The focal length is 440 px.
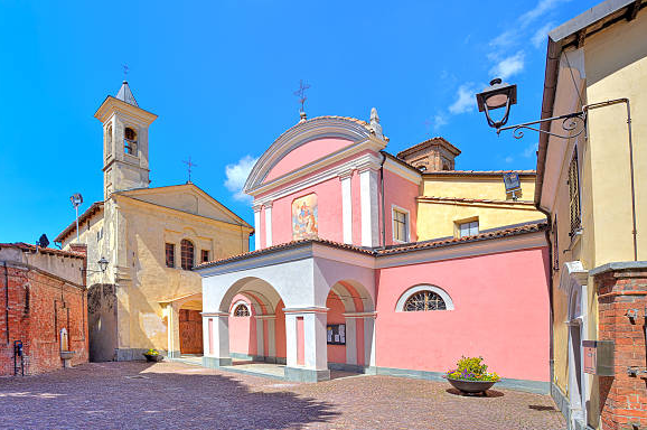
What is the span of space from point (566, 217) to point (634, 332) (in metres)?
3.46

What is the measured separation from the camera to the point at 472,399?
31.2ft

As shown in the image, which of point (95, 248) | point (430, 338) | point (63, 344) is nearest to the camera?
point (430, 338)

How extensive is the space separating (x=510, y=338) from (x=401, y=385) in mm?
3006

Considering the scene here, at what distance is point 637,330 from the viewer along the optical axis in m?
4.02

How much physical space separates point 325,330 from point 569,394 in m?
6.54

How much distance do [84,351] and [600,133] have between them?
19.7 m

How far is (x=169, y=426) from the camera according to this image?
7146 millimetres

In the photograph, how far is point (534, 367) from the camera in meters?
10.5

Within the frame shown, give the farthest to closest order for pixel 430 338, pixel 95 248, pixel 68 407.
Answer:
1. pixel 95 248
2. pixel 430 338
3. pixel 68 407

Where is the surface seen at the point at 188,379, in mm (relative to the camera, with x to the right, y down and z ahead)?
(-4009, 4870, 13008)

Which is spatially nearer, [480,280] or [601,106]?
[601,106]

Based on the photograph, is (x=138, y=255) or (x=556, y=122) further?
(x=138, y=255)

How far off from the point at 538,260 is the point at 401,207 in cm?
649

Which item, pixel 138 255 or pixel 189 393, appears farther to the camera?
pixel 138 255

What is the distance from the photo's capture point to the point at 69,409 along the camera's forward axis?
8.34 metres

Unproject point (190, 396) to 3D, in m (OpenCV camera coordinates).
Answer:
(-3.00, 4.11, 9.90)

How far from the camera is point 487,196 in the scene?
60.3 ft

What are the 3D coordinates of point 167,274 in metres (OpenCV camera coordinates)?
(-7.72, 2.96, 21.67)

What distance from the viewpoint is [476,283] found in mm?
11849

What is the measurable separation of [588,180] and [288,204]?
14.2 m

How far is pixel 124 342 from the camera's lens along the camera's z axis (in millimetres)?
19348

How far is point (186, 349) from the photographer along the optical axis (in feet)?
70.7
